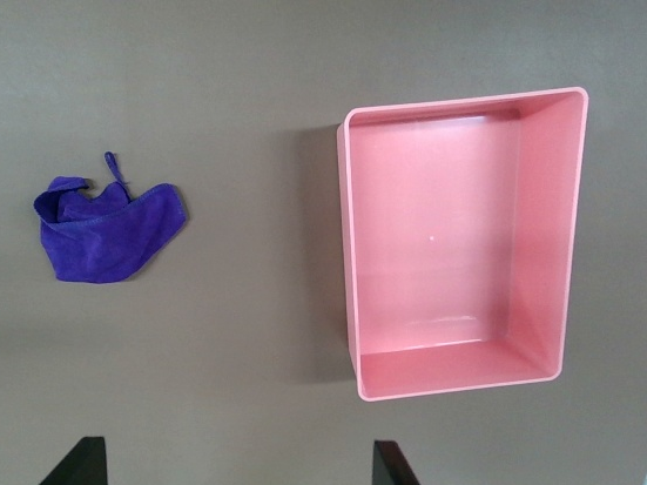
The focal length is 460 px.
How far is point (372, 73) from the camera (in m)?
0.515
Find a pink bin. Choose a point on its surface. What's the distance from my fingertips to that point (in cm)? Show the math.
Where the fingertips would meet: pixel (244, 449), depth ≈ 16.4 cm
Pink bin: pixel (460, 188), depth ≈ 55.4 cm
Ahead = object depth - fingertip depth = 55.4 - 16.4 = 39.0 cm
Right of the fingertips ≈ 23.9 cm
Down from the fingertips ≈ -17.6 cm
Total distance = √(ahead² + right² + down²) = √(39.0² + 23.9² + (-17.6)²) = 49.0 cm
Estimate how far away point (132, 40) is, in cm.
49.7
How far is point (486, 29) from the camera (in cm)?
50.7
